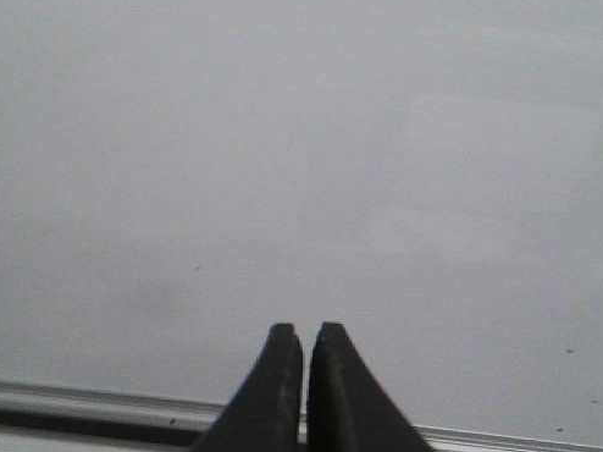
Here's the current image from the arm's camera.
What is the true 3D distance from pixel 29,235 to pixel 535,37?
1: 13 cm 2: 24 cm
2
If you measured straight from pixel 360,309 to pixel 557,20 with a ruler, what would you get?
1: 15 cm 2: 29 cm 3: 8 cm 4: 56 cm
1
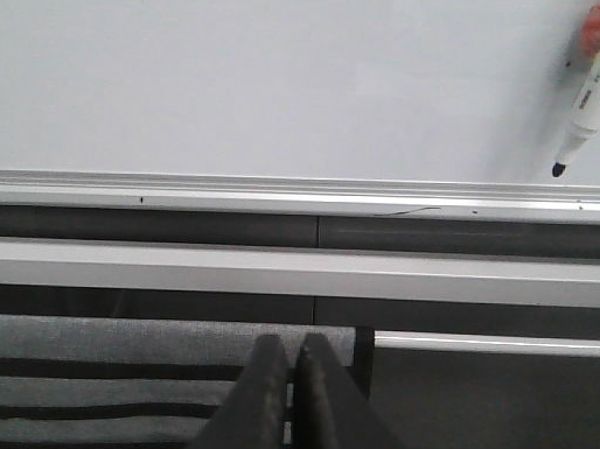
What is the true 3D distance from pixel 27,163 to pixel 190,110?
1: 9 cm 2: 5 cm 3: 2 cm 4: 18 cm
1
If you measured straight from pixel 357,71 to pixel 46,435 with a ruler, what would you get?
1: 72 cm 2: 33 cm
2
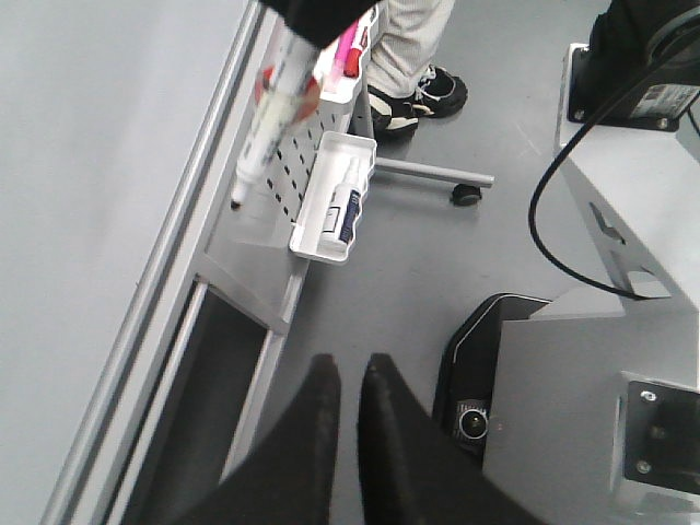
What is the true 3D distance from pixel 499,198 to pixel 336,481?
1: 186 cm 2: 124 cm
2
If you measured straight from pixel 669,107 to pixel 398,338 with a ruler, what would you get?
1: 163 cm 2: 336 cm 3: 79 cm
3
